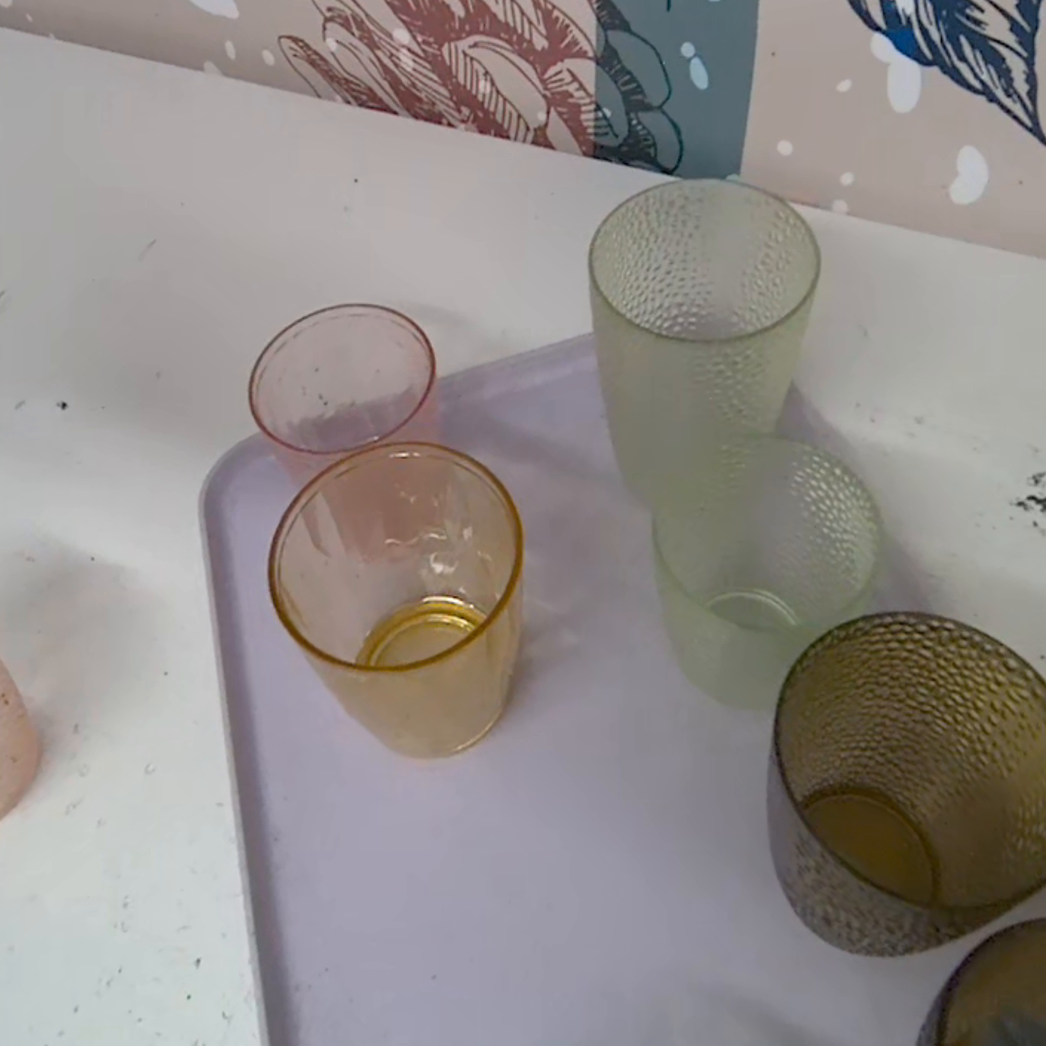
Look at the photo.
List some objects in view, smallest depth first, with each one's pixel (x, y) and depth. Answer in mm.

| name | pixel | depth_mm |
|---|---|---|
| clear frosted glass cup | [396, 570] | 399 |
| clear frosted glass cup | [702, 293] | 401 |
| pink glass cup | [337, 382] | 430 |

